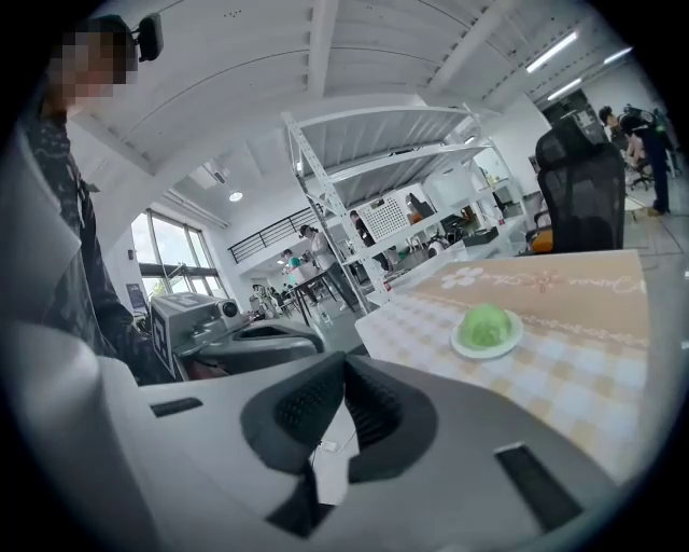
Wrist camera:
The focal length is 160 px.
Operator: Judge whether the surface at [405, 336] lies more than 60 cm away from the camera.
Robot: Nope
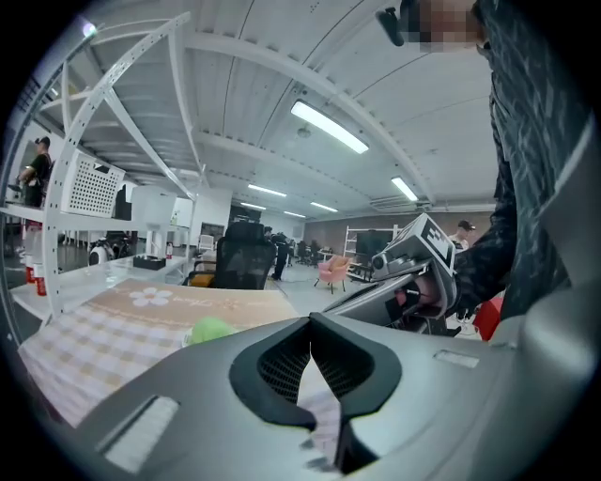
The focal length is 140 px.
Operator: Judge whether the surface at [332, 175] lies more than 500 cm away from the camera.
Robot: Nope
